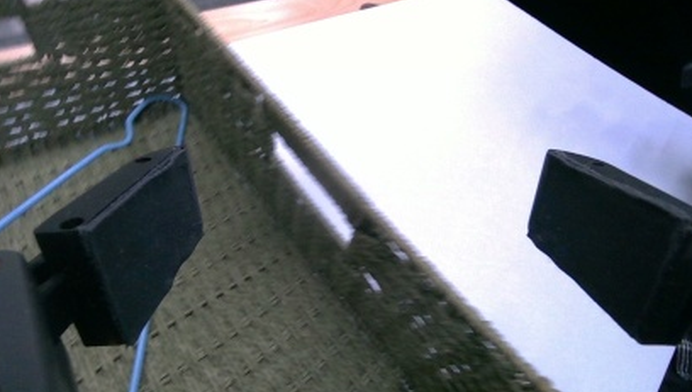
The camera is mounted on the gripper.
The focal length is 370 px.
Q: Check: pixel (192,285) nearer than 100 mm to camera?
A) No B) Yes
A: A) No
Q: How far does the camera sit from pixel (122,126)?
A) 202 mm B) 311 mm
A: B) 311 mm
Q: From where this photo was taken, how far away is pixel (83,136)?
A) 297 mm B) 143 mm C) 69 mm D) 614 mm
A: A) 297 mm
